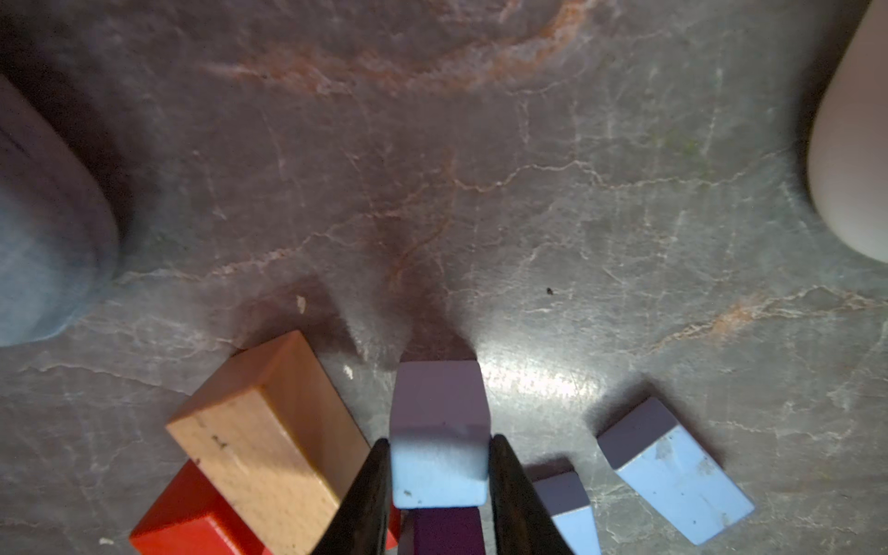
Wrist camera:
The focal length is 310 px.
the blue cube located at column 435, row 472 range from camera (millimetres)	89
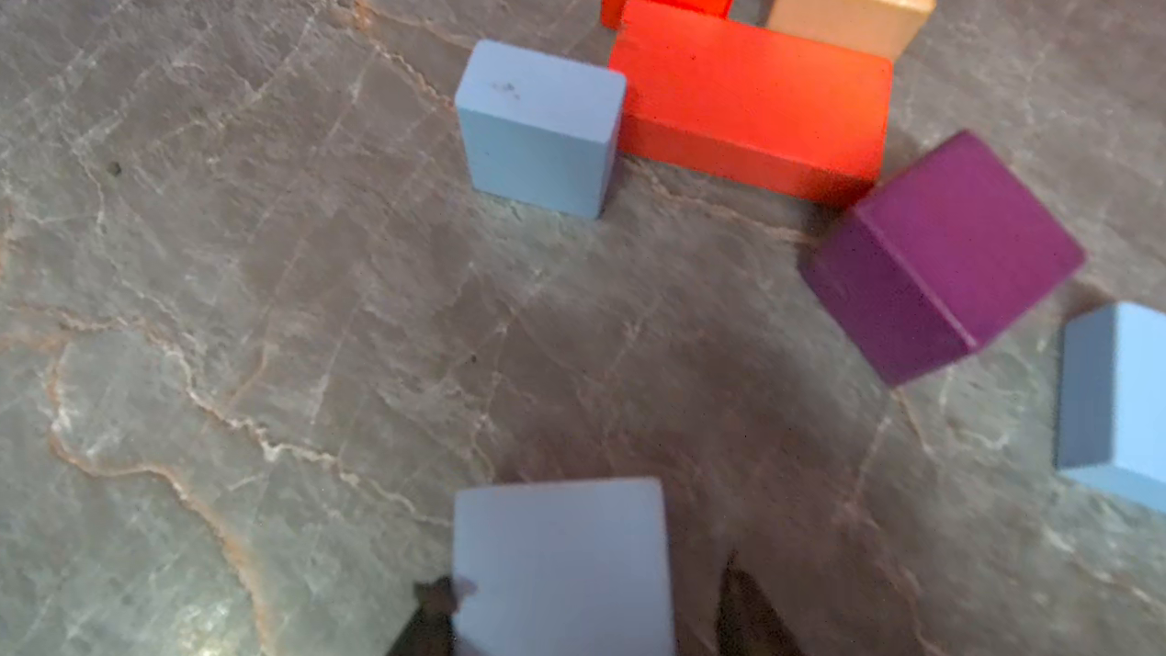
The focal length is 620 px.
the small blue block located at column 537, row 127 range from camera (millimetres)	108
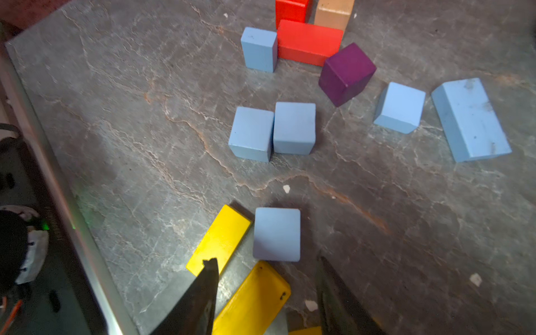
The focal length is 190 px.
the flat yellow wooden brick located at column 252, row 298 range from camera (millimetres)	125
